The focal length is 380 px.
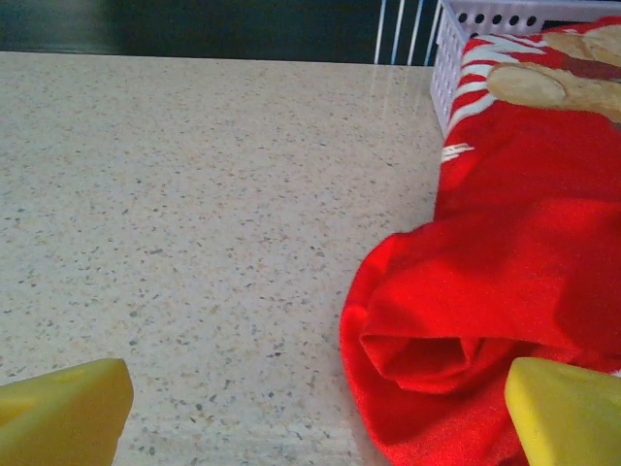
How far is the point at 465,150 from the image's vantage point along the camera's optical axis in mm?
179

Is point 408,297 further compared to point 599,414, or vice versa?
point 408,297

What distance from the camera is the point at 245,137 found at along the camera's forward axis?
320mm

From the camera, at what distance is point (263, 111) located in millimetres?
349

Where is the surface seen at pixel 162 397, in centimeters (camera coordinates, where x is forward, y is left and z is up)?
(17.6, 7.0, -7.5)

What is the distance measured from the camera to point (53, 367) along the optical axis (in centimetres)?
18.4

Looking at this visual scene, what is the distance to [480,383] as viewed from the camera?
0.133 meters

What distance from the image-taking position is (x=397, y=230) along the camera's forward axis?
24.8 cm

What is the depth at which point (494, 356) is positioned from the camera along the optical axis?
0.128 meters

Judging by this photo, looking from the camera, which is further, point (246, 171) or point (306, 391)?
point (246, 171)

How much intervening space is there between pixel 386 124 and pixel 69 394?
0.314 metres

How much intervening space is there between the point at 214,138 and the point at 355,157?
0.390ft

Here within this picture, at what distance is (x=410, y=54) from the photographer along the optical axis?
41.2 cm

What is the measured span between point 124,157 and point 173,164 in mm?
41

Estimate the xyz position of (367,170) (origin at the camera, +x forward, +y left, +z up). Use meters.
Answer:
(0.292, -0.042, 0.051)

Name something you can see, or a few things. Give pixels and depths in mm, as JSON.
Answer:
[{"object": "basket", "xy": [485, 17], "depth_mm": 323}, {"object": "red t-shirt", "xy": [485, 292], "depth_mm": 122}]

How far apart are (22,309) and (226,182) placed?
0.145 metres

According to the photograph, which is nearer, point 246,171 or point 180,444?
point 180,444
